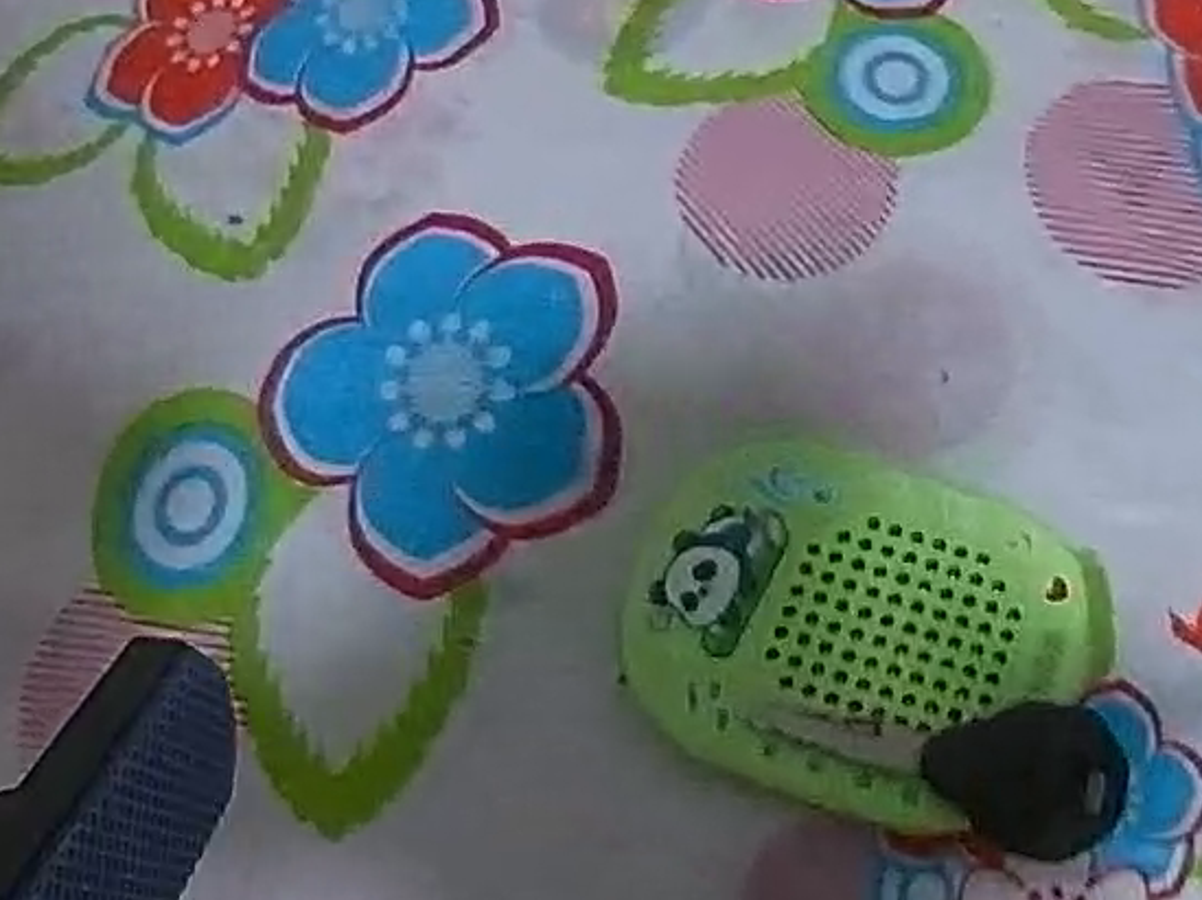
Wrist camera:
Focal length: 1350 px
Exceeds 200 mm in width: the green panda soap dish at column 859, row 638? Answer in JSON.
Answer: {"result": false}
